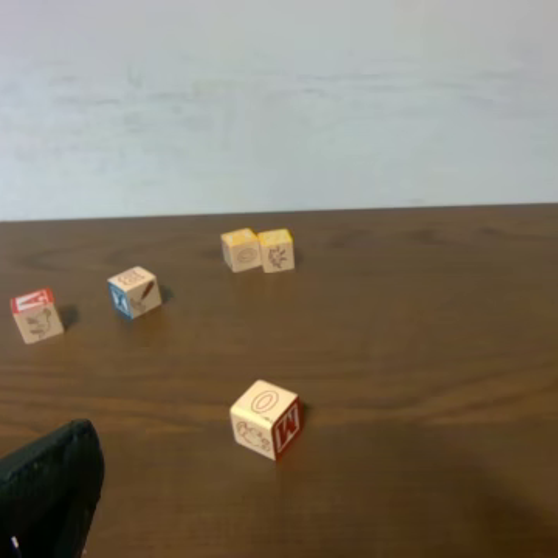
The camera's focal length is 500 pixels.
breadth of the block at [267, 411] (centimetres) = 4
the block at [267, 411] depth (from camera) (centimetres) = 29
